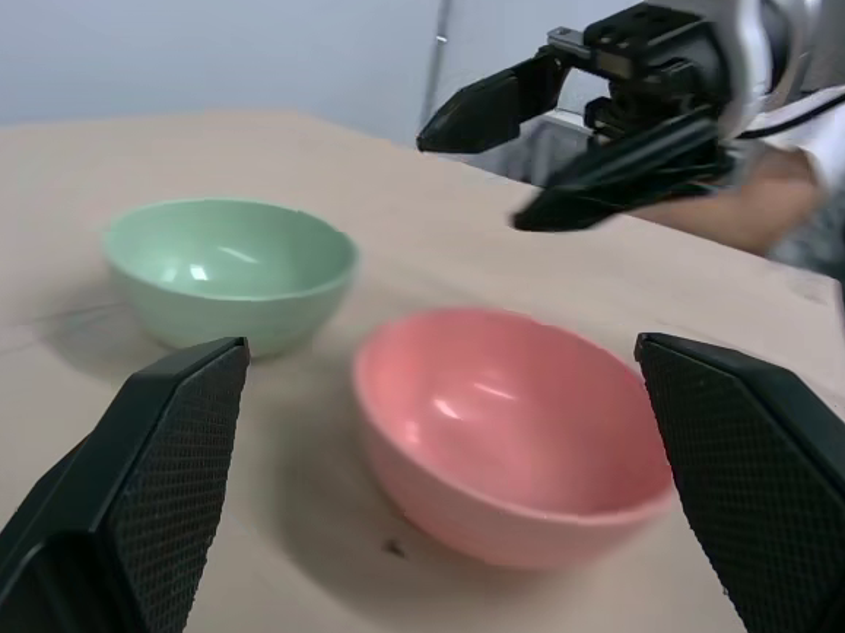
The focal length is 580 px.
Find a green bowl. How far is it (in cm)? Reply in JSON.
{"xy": [207, 269], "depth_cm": 36.2}
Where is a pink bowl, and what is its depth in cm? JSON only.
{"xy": [512, 439], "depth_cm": 27.2}
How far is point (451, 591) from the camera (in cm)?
21.0
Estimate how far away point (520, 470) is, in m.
0.256
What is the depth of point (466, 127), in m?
0.250
